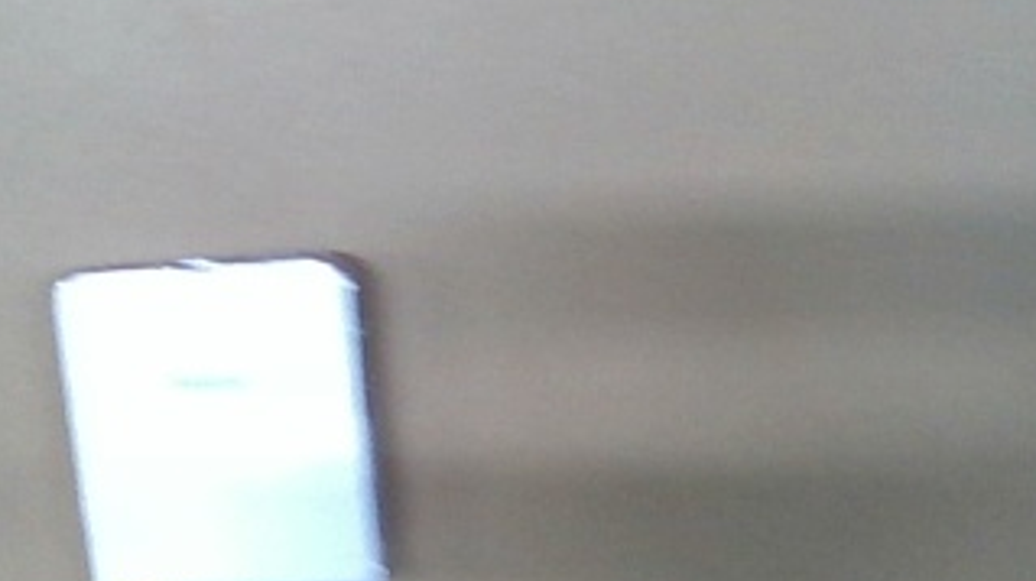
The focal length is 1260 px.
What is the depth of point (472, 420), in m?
0.324
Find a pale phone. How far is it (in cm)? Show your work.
Location: (219, 430)
Opposite edges: (68, 447), (375, 417)
Size in pixels = sqrt((375 - 68)^2 + (447 - 417)^2) = 308 px
True size ≈ 8.2 cm
Distance = focal length * true size / size in pixels = 1260 * 8.2 / 308 = 33.5 cm
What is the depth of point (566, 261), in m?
0.316
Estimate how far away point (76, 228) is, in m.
0.326
